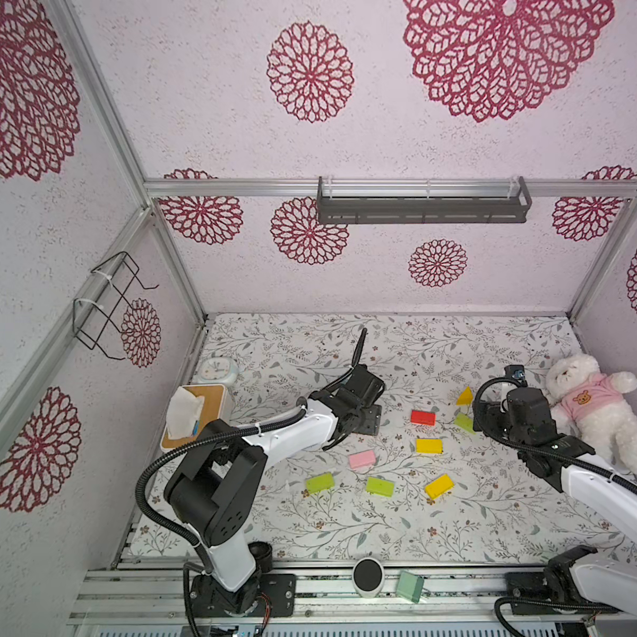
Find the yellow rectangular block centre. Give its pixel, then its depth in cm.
(422, 445), 96.5 cm
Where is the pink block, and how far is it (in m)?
(361, 458), 0.929 m
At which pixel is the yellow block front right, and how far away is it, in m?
(441, 485), 0.893 m
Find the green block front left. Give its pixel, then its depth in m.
(326, 481), 0.904 m
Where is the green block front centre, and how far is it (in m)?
(375, 485), 0.894 m
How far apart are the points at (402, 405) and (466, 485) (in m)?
0.253
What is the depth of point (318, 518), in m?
0.850
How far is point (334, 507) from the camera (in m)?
0.866
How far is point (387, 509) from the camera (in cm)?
86.4
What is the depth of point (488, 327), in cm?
121.1
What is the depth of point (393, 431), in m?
0.986
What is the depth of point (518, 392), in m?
0.685
